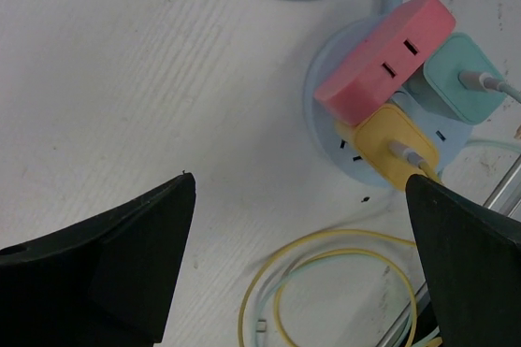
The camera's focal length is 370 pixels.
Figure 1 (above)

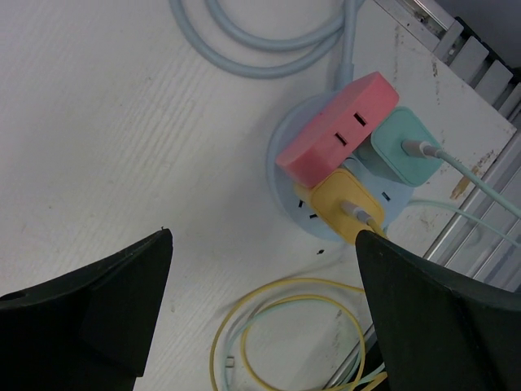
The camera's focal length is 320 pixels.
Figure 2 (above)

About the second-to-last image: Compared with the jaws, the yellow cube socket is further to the right in the image.
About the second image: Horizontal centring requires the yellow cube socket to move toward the left.
